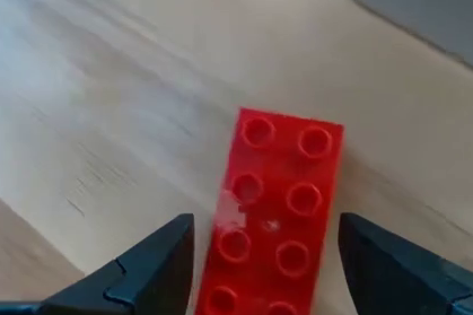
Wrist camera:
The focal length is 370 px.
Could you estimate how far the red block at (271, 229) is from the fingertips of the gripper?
0.005m.
